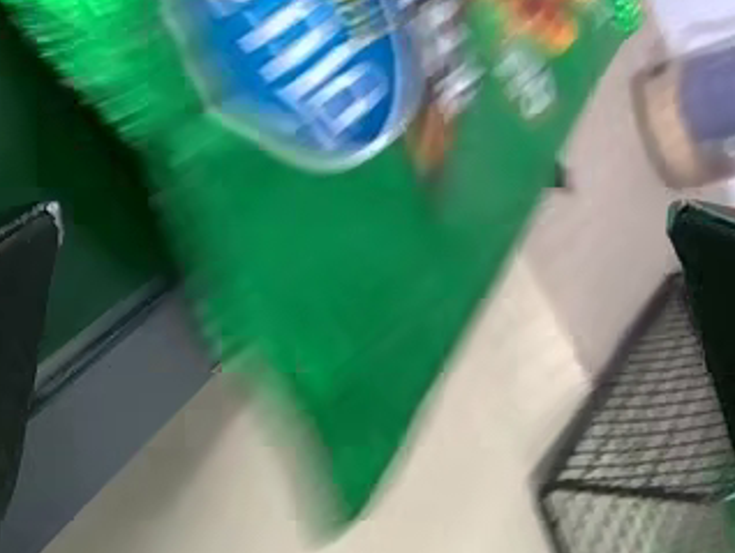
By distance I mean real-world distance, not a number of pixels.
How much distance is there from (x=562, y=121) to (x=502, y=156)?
0.035 metres

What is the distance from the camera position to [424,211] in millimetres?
147

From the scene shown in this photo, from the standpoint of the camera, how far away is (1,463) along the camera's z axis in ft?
0.273

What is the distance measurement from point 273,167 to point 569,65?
11.1cm

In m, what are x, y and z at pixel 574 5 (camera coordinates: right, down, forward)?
(0.049, -0.065, 0.217)

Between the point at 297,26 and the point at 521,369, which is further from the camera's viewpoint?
the point at 521,369

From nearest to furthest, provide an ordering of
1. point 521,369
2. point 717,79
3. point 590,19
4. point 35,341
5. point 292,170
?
point 35,341
point 292,170
point 590,19
point 521,369
point 717,79

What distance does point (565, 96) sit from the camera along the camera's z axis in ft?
0.670

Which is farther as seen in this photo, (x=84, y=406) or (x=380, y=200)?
(x=380, y=200)

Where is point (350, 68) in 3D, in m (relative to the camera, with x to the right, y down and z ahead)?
(-0.003, -0.032, 0.137)

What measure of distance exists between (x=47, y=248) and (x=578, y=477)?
34.6 centimetres

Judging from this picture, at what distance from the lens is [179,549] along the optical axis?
0.223 meters

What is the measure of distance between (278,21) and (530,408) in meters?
0.289

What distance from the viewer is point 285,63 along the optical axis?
125mm

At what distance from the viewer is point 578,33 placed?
0.217 m

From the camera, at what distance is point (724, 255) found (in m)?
0.100

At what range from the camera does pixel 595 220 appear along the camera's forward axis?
487mm

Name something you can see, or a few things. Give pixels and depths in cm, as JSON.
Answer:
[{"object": "bag", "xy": [320, 26], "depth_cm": 13.2}]
